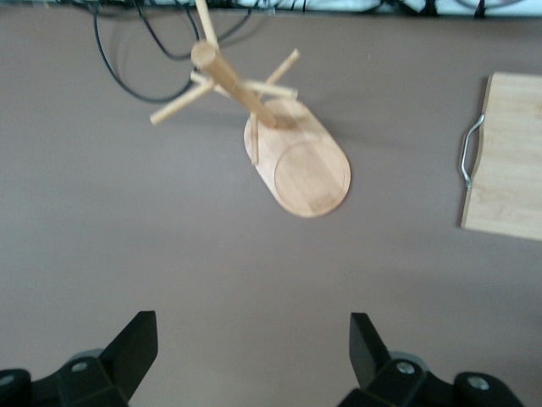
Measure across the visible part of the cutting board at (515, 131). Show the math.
Real size ≈ 23.8 cm
Edges: (501, 233), (524, 75)
Apparent size = √((524 - 501)² + (233 - 75)²) = 160 px
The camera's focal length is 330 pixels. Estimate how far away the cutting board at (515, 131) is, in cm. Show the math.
Depth = focal length × real size / apparent size = 330 × 23.8 / 160 = 49.1 cm
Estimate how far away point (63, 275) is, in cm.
67.1
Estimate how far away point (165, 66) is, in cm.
61.5
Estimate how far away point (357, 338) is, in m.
0.136
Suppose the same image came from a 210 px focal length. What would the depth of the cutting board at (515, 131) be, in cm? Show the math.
Depth = focal length × real size / apparent size = 210 × 23.8 / 160 = 31.2 cm
